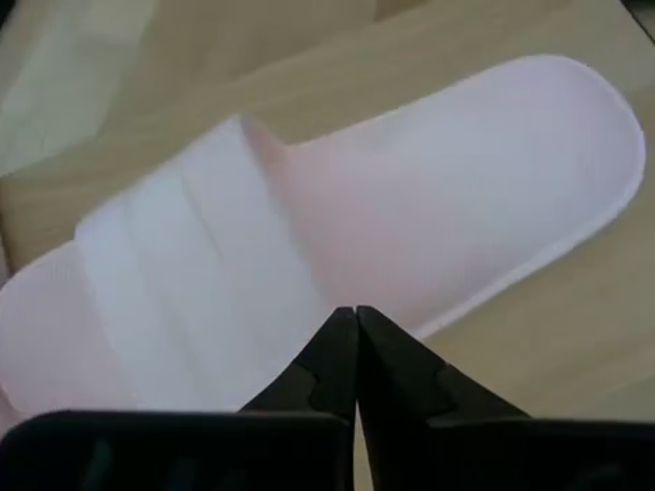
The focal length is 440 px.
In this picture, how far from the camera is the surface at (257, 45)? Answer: 280 mm.
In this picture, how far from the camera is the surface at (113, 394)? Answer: 171 mm.
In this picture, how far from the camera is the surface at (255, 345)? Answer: 163 mm.
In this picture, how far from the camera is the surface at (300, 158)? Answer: 197 mm.
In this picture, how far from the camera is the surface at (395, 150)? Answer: 195 mm.
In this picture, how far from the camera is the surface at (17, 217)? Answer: 212 mm.
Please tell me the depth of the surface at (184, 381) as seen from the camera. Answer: 164 mm.
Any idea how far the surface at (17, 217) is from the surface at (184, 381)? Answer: 128 mm.
